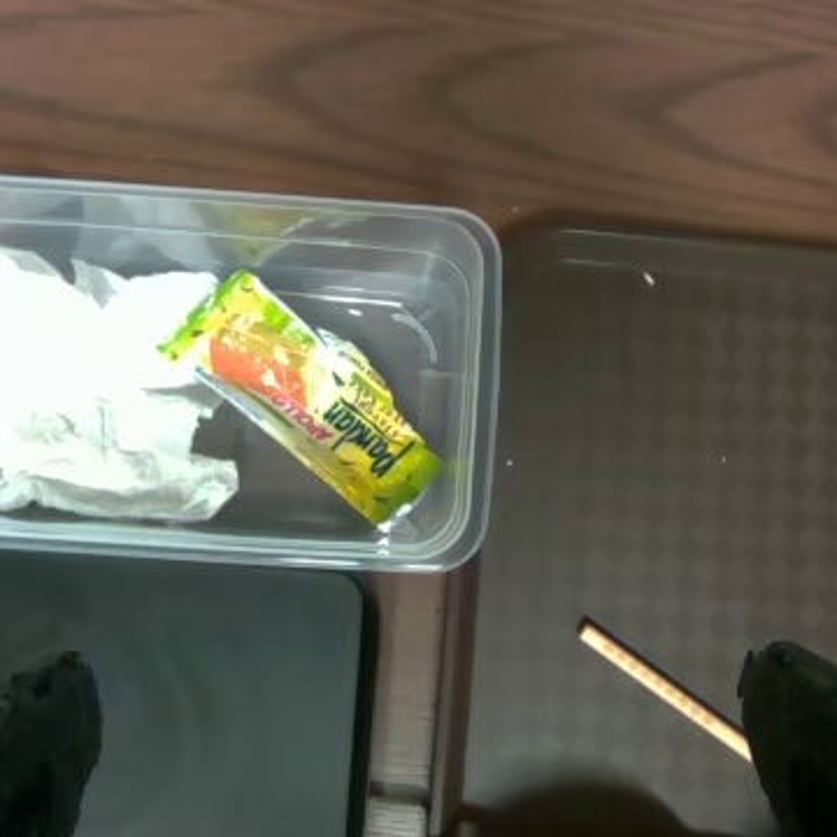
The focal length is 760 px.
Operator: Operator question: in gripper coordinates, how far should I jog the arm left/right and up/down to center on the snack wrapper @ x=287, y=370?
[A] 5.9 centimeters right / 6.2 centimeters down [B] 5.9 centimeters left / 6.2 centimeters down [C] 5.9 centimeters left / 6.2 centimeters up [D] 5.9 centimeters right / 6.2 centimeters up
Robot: [B]
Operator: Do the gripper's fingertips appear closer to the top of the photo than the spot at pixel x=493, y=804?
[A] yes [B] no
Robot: [A]
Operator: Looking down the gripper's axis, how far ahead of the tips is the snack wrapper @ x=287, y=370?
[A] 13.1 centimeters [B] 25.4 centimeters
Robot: [B]
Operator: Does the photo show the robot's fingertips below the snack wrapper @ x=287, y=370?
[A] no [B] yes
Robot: [B]
